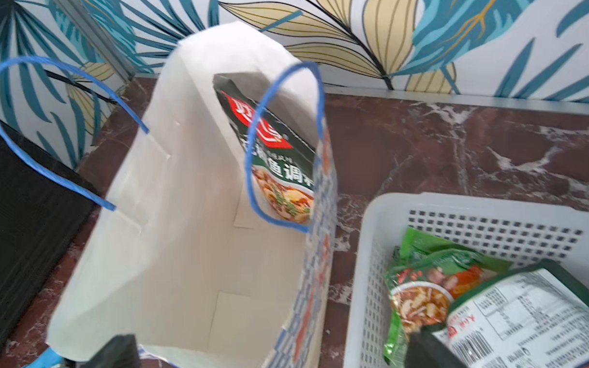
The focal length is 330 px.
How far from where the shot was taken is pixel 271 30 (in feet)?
1.925

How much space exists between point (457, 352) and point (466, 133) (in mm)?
310

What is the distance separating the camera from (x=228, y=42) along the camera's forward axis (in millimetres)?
356

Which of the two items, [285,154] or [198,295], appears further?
[198,295]

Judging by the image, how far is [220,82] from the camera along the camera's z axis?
0.369m

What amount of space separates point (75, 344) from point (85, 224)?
0.456m

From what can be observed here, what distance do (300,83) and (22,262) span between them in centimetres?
53.9

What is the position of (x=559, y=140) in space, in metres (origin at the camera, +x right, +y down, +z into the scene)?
(0.380, -0.060, 0.498)

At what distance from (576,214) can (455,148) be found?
0.195 meters

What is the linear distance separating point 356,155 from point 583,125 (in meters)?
0.321

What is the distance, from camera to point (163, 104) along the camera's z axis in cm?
33.6

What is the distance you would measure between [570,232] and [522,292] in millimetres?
79

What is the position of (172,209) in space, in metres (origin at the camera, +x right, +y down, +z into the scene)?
(-0.137, 0.025, 0.354)

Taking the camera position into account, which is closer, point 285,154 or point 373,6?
point 285,154

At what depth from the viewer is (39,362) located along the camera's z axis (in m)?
0.482

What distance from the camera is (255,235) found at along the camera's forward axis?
1.712 ft

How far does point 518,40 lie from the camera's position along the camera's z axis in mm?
482

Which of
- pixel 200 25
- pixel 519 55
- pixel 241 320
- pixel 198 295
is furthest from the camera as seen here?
pixel 200 25

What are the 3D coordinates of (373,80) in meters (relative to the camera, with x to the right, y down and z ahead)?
(0.145, -0.184, 0.616)

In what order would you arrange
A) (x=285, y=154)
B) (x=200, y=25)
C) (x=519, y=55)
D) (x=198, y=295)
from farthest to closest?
(x=200, y=25) > (x=519, y=55) > (x=198, y=295) > (x=285, y=154)

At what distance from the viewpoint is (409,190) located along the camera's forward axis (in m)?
0.512

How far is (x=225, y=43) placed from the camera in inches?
14.08

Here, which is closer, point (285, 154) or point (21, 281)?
point (285, 154)
